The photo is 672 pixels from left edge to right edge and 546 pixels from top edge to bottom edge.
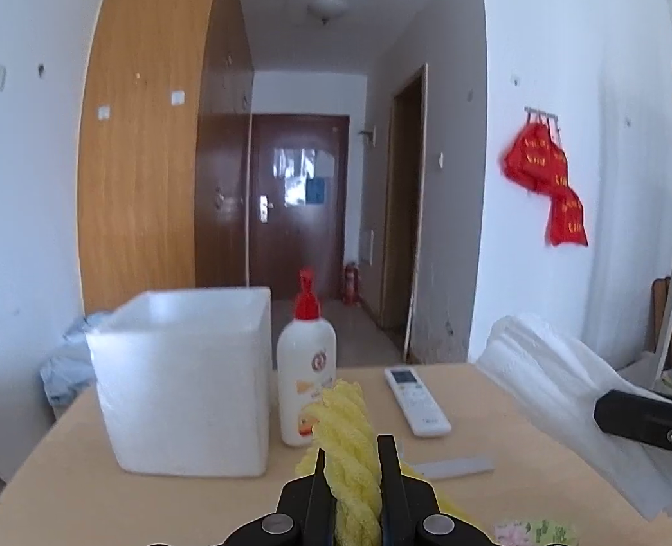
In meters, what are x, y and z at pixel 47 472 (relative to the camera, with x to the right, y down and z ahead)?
(-0.339, 0.207, 0.323)

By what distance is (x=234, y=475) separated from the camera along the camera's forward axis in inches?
14.11

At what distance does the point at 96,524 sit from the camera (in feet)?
0.87

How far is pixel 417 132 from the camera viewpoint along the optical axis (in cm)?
298.5

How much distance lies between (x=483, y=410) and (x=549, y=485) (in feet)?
0.59

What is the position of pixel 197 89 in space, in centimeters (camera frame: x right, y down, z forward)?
(-61.1, -83.9, 155.5)

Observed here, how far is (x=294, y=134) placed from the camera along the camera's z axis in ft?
13.27

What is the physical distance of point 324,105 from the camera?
4.05m

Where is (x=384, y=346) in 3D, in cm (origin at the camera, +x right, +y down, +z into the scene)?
(36.2, 55.2, 291.9)

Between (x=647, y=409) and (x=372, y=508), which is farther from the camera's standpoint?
(x=647, y=409)

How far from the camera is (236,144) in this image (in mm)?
3025

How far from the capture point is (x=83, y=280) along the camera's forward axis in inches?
63.20

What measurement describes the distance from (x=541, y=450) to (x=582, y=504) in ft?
0.35

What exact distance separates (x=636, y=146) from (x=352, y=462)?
256.5 cm

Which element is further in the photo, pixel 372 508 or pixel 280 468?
pixel 280 468

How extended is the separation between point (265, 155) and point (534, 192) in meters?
2.99

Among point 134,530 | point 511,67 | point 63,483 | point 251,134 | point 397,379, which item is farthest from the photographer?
point 251,134

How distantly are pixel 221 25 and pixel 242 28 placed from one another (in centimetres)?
94.3

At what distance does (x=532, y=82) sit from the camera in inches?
63.94

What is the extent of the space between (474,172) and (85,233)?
1837 mm

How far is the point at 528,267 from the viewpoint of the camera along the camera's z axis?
1780 mm

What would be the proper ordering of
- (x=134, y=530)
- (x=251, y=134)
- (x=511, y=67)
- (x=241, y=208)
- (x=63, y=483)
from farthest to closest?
(x=251, y=134), (x=241, y=208), (x=511, y=67), (x=63, y=483), (x=134, y=530)

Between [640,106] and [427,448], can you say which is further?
[640,106]
